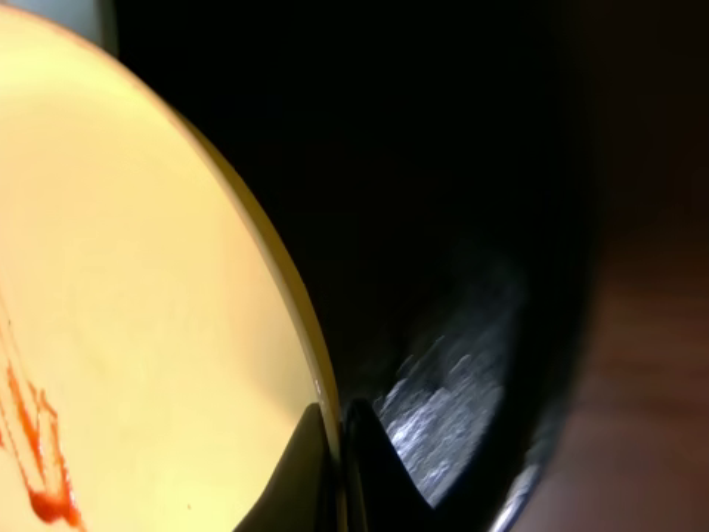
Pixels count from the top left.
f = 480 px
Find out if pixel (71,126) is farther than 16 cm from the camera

No

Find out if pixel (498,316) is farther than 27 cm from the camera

No

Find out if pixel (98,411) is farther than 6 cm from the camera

Yes

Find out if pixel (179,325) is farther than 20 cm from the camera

No

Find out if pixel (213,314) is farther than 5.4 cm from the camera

Yes

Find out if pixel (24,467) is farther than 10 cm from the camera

Yes

